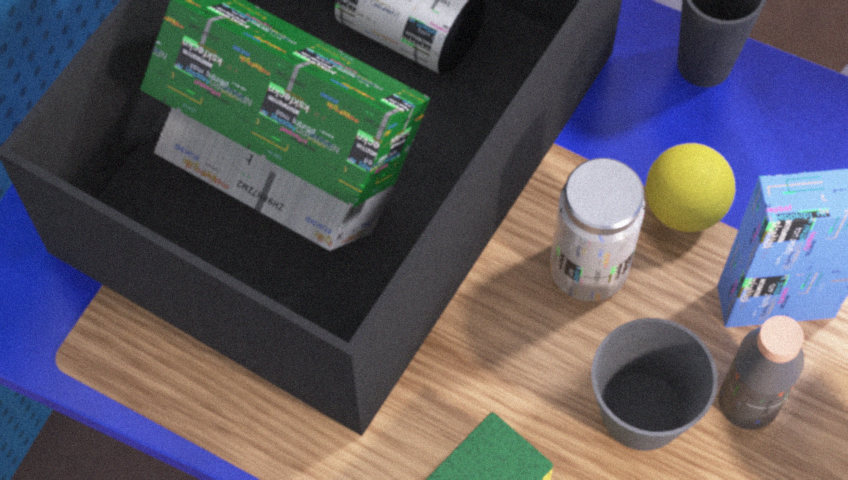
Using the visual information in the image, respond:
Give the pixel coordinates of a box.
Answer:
[285, 96]

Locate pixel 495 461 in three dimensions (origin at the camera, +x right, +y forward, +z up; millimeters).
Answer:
(52, 1199, -163)

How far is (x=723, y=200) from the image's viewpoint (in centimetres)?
127.4

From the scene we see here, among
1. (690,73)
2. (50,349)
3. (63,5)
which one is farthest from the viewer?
(63,5)

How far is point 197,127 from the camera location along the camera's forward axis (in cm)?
126.0

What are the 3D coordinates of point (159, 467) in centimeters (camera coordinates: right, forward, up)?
(-31.0, 191.8, -26.7)

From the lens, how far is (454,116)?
1.366 metres

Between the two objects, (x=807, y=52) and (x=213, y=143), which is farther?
(x=807, y=52)

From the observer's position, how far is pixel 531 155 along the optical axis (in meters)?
1.301

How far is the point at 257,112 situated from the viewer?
118.7 cm

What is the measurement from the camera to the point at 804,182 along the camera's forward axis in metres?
1.128

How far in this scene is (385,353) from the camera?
118.3 cm

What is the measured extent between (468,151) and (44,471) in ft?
2.687

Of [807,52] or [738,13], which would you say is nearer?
[738,13]

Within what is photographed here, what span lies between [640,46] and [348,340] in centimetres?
36.6

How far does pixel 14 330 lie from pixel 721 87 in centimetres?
61.6

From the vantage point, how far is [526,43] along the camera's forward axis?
1.396 m

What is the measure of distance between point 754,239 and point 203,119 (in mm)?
410
